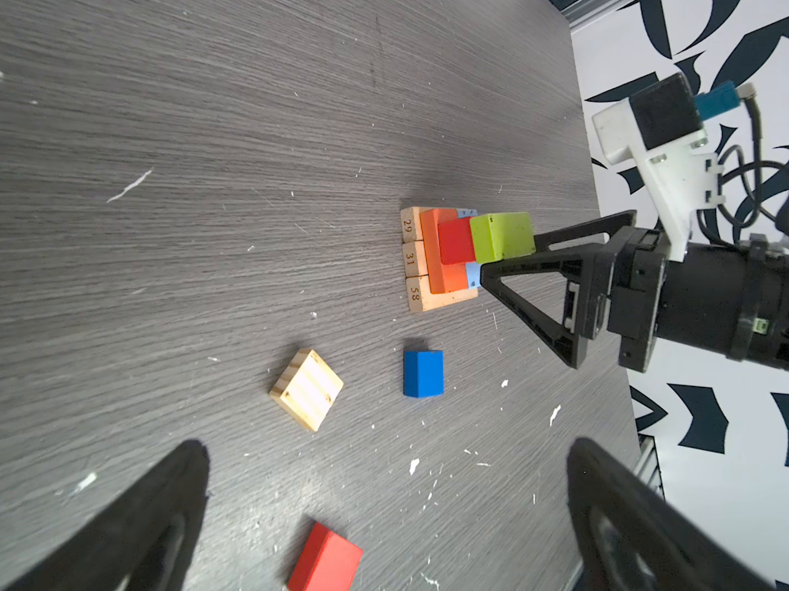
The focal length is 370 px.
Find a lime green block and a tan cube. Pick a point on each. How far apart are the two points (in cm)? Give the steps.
Lime green block: pixel (503, 235), depth ≈ 24.9 cm
Tan cube: pixel (306, 388), depth ≈ 20.2 cm
Difference in the image plane ≈ 14.6 cm
Depth difference = 24.9 - 20.2 = 4.7 cm
Distance = √(difference in the image plane² + depth difference²) = √(14.6² + 4.7²) = 15.3 cm
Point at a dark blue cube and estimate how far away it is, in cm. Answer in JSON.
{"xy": [422, 374], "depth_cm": 26.4}
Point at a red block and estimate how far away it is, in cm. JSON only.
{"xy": [324, 560], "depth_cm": 19.6}
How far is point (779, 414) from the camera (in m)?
0.539
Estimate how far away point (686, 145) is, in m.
0.196
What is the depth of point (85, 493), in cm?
14.6
